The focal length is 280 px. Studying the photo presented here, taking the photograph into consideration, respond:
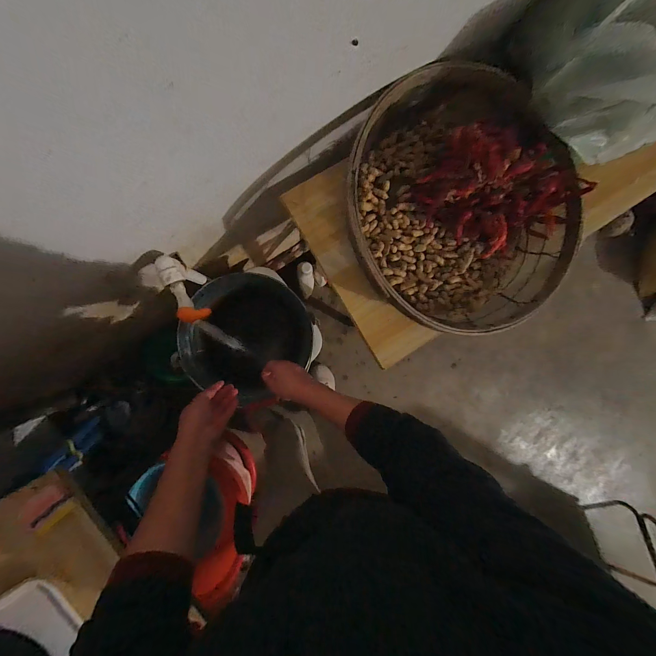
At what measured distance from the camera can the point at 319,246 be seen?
1.775 ft

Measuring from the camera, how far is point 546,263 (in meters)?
0.575

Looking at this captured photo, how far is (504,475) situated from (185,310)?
1642 millimetres

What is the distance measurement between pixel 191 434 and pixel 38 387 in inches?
33.57

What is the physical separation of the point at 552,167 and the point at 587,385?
1467 millimetres

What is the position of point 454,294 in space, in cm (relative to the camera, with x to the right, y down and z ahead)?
(24.9, -6.6, 56.1)

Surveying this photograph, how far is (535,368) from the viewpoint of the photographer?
144.5 cm

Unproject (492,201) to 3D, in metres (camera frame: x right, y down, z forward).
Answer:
(0.292, -0.225, 0.505)

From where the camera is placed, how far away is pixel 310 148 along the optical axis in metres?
0.505

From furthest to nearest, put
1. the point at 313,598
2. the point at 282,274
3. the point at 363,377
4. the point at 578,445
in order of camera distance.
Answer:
1. the point at 578,445
2. the point at 363,377
3. the point at 282,274
4. the point at 313,598

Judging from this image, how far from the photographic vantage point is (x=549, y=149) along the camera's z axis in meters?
0.489

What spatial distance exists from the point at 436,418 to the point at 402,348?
100.7 cm

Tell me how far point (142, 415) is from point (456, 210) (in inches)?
51.91

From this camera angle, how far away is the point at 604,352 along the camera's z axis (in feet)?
4.733

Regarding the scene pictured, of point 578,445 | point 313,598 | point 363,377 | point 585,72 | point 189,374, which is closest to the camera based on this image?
point 313,598

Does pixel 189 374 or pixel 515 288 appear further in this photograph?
pixel 189 374

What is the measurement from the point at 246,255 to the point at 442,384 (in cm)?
110.9

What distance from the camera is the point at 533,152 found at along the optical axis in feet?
1.633

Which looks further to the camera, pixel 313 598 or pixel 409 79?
pixel 409 79

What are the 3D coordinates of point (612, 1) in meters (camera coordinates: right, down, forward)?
(0.412, -0.473, 0.411)

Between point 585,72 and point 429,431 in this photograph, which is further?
point 585,72

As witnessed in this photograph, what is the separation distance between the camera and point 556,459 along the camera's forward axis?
1.448m

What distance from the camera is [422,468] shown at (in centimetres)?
36.5
